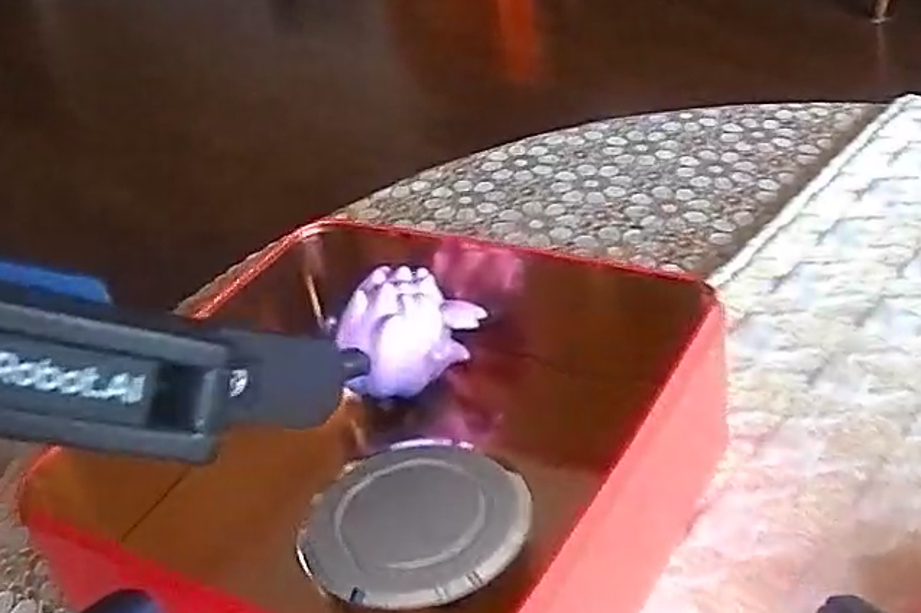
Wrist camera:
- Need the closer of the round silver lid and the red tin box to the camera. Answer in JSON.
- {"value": "round silver lid"}
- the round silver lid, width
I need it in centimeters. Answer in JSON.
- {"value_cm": 7.3}
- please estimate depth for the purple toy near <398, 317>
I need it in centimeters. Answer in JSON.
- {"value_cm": 39.4}
